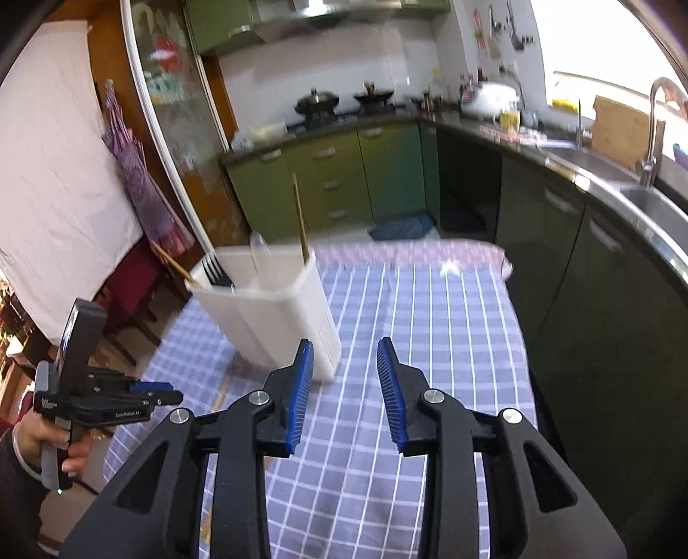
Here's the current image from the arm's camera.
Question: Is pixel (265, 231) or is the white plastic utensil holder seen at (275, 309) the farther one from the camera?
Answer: pixel (265, 231)

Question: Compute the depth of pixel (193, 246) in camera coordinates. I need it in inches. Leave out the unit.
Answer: 49.4

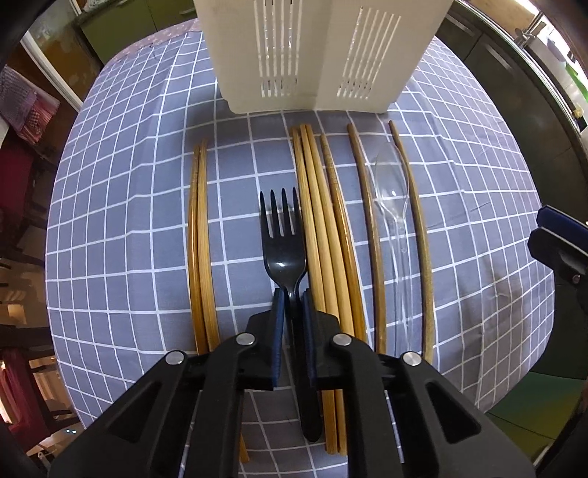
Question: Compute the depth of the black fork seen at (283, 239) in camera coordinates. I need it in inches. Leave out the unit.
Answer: 5.3

